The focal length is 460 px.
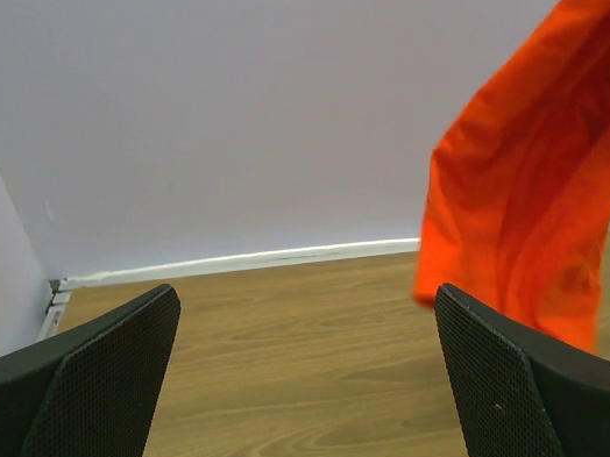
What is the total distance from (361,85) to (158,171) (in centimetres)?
30.9

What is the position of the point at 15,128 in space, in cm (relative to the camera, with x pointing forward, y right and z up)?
(59.6, -37.0, 12.8)

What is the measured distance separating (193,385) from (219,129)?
0.34 m

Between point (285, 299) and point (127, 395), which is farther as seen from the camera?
point (285, 299)

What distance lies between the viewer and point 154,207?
684 millimetres

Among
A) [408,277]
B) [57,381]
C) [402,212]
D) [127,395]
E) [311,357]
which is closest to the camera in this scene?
[57,381]

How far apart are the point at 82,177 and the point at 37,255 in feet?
0.50

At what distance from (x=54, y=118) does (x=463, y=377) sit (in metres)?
0.63

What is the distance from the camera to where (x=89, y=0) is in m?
0.53

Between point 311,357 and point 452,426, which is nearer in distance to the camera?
point 452,426

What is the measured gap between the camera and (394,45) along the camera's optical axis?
1.989ft

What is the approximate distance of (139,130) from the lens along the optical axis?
621 millimetres

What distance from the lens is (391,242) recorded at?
771 millimetres

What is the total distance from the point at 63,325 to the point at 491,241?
0.56 meters

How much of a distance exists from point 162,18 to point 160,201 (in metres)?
0.25

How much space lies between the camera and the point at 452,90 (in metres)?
0.65

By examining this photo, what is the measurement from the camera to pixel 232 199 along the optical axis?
0.70 m

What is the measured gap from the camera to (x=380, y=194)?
2.396ft

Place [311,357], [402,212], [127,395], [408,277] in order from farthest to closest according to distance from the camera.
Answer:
[402,212] > [408,277] > [311,357] > [127,395]

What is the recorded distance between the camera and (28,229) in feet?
2.20

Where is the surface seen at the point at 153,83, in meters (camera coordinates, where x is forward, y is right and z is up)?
(0.591, -0.193, 0.185)

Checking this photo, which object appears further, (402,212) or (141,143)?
(402,212)

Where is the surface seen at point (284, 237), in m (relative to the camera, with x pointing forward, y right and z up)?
(0.747, -0.032, -0.016)
